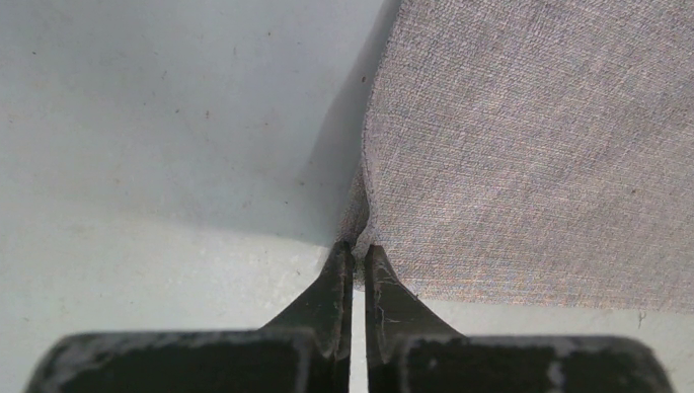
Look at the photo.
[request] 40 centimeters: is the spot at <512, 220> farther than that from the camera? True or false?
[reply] False.
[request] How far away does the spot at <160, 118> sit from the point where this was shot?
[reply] 12.0 centimeters.
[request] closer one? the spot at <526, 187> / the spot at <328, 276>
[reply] The spot at <328, 276>.
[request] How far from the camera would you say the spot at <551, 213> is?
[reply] 17.0 centimeters.
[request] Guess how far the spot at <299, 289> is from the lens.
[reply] 16.2 centimeters.
